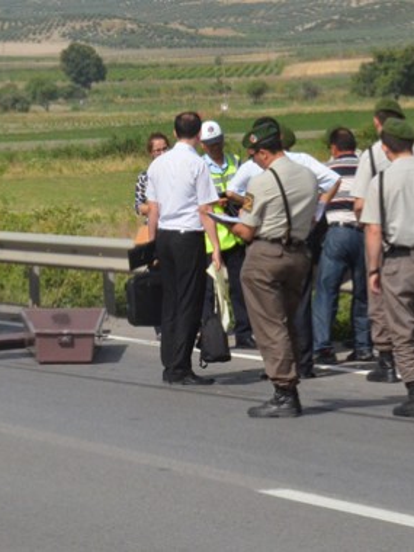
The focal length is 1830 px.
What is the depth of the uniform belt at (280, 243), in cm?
1128.9
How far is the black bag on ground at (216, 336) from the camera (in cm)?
1318.8
